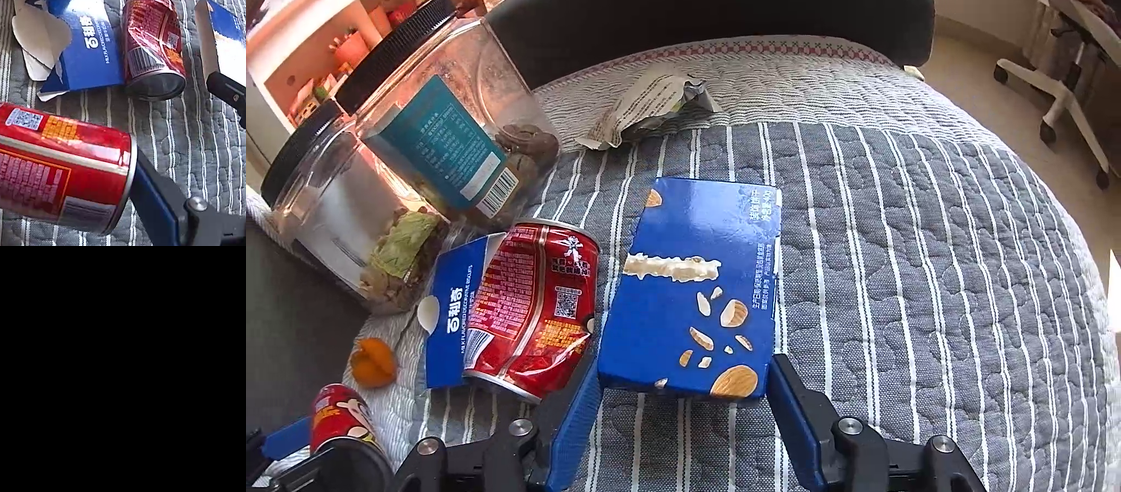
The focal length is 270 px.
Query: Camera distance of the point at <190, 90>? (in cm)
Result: ~27.0 cm
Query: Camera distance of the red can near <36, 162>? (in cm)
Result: ~9.9 cm
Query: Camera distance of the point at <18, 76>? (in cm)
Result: ~18.5 cm
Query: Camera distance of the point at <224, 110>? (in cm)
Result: ~29.2 cm
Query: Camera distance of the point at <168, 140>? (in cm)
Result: ~24.2 cm
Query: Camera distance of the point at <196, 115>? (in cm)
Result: ~26.9 cm
